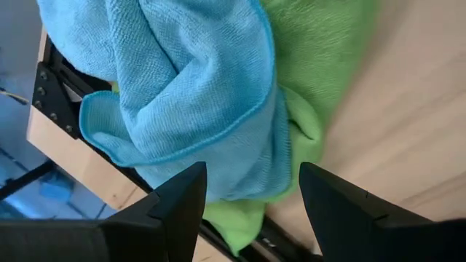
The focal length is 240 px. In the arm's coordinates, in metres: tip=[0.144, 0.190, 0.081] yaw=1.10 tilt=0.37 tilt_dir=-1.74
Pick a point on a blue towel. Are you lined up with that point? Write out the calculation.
Blue towel: pixel (183, 50)
Spot straight below the gripper: (282, 121)
Error right in the picture ≈ -0.060 m
Error up in the picture ≈ 0.047 m
Picture right, in the arm's axes = (cos(yaw), sin(yaw)) = (cos(1.10), sin(1.10)) = (0.454, 0.891)
Picture up, in the arm's axes = (-sin(yaw), cos(yaw)) = (-0.891, 0.454)
Move = error right × picture right + error up × picture up = -0.060 × (0.454, 0.891) + 0.047 × (-0.891, 0.454) = (-0.069, -0.032) m
New position = tip + move = (0.144, 0.190) + (-0.069, -0.032) = (0.075, 0.158) m
Distance to move = √((-0.069)² + (-0.032)²) = 0.076 m
Lined up (within 0.02 m)? 0.076 ≥ 0.02, so no
